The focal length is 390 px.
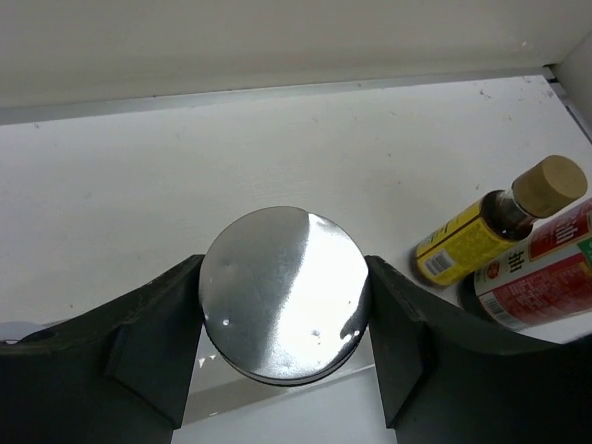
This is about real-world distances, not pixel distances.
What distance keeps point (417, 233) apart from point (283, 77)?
215mm

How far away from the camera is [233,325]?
12.3 cm

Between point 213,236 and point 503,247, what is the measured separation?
8.47 inches

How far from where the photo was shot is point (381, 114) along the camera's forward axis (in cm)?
41.6

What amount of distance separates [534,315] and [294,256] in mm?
227

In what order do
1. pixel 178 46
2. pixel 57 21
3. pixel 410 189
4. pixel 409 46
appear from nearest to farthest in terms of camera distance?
pixel 57 21 → pixel 178 46 → pixel 410 189 → pixel 409 46

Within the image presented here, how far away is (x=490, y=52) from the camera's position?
47.7 centimetres

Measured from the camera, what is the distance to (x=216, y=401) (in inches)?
10.38

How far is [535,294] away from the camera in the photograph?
26.2cm

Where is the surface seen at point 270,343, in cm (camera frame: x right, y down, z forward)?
(-0.8, 3.8, 12.0)

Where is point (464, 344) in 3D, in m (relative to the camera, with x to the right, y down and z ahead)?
(0.028, 0.020, 0.064)

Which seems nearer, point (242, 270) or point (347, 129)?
point (242, 270)

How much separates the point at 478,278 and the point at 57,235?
0.332 m

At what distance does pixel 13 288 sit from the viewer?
27.4cm

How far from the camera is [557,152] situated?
17.49 inches

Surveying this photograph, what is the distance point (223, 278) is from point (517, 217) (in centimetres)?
19.3

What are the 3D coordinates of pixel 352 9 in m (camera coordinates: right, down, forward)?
(0.052, -0.197, 0.359)

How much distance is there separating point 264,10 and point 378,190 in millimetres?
189

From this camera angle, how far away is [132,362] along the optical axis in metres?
0.085

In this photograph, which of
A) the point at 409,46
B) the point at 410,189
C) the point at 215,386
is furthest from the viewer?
the point at 409,46

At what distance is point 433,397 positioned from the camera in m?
0.073

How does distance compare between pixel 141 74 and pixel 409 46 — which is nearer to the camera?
pixel 141 74

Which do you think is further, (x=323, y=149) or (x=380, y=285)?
(x=323, y=149)
